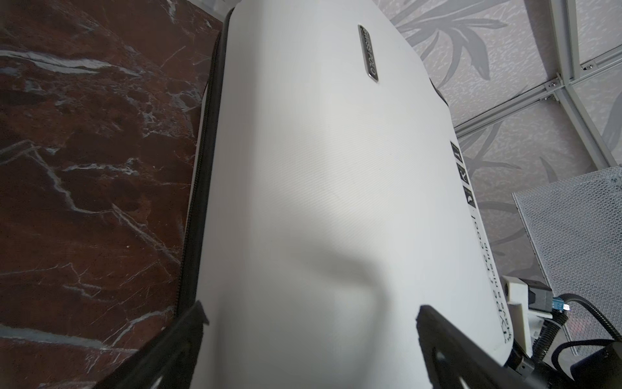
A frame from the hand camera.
- Which lies at the greater depth: the surface at (246, 223) or the surface at (58, 205)?
- the surface at (58, 205)
- How far does the surface at (337, 33) sit from the surface at (58, 205)?
- 27.8 cm
- quick check: the surface at (396, 40) or the surface at (401, 197) closer to cam?
- the surface at (401, 197)
- depth of the surface at (337, 33)
- 16.6 cm
